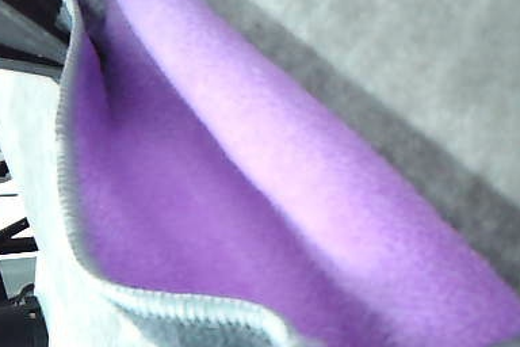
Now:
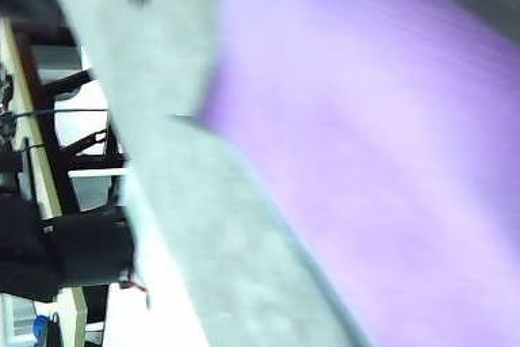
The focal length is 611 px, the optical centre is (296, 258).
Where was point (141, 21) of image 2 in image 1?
[48, 116]
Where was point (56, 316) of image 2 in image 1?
out of view
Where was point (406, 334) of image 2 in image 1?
out of view
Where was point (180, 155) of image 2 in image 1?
hidden
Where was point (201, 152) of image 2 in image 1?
hidden
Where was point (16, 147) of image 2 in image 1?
out of view
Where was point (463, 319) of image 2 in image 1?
out of view
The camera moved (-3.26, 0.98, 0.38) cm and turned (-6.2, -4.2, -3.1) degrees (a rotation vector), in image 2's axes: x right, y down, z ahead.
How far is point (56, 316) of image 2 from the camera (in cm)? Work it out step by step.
Same point in image 1: out of view, so can't triangulate
Depth by eye ≈ 105.1 cm
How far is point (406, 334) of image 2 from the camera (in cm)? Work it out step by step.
Same point in image 1: out of view, so can't triangulate
Depth by eye ≈ 19.2 cm
